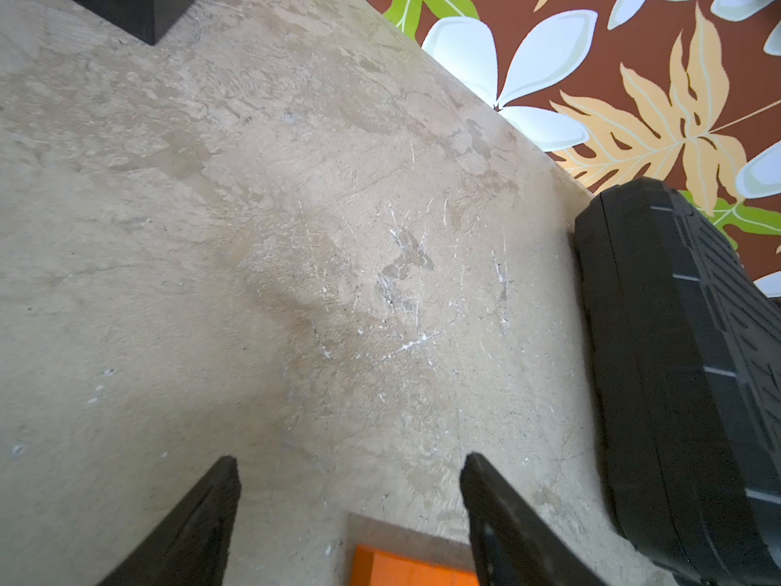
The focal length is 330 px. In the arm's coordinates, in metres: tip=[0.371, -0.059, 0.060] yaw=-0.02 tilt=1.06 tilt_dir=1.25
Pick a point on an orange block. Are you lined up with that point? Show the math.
Orange block: pixel (380, 568)
Going straight down, the gripper lands at: (299, 476)
Gap right in the picture ≈ 0.029 m
Gap up in the picture ≈ -0.027 m
Picture right, in the arm's axes = (cos(yaw), sin(yaw)) = (cos(-0.02), sin(-0.02)) = (1.000, -0.020)
Picture up, in the arm's axes = (-sin(yaw), cos(yaw)) = (0.020, 1.000)
Move = gap right * picture right + gap up * picture up = 0.029 * (1.000, -0.020) + (-0.027) * (0.020, 1.000) = (0.028, -0.028) m
New position = tip + move = (0.371, -0.059) + (0.028, -0.028) = (0.399, -0.087) m
Distance to move = sqrt(0.028^2 + (-0.028)^2) = 0.040 m
Lined up (within 0.02 m)? 0.040 >= 0.02, so no
